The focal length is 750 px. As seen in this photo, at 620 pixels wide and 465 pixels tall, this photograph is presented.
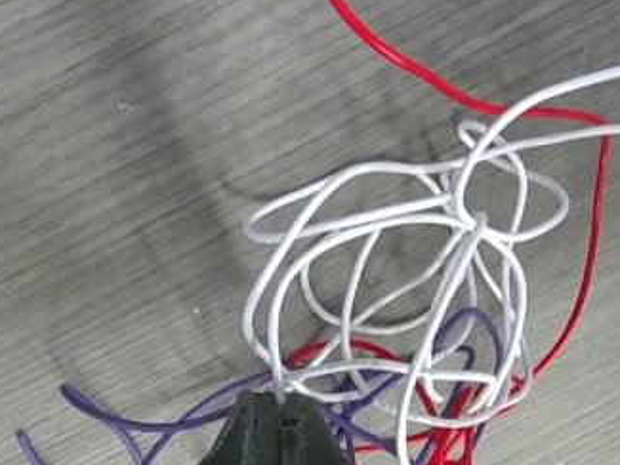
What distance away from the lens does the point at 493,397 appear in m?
0.193

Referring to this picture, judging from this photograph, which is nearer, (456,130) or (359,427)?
(456,130)

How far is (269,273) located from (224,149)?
29 mm

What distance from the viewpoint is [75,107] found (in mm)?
145

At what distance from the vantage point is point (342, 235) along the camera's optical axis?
6.77 inches

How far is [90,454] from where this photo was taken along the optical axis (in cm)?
18.5

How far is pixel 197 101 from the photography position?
0.152 metres

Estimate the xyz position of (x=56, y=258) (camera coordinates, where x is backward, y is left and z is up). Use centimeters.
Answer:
(-15.8, 5.4, -0.6)

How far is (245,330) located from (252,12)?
0.236ft

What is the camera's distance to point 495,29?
0.541 ft

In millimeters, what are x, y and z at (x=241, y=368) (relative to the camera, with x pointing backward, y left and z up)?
(-186, 17, -34)

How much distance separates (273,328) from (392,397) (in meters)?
0.048

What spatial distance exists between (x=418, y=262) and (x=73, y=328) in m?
0.084

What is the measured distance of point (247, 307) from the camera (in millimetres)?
174

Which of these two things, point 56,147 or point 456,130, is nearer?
point 56,147

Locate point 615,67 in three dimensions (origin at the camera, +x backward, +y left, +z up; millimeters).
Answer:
(-176, -69, 37)

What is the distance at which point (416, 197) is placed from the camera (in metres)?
0.179

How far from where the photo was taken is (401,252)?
18.5 centimetres

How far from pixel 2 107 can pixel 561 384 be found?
174 mm

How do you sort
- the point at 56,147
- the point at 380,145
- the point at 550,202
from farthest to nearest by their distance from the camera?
the point at 550,202 → the point at 380,145 → the point at 56,147

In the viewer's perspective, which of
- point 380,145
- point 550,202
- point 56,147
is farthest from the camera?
point 550,202

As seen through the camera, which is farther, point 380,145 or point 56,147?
point 380,145

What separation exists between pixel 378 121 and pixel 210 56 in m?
0.040
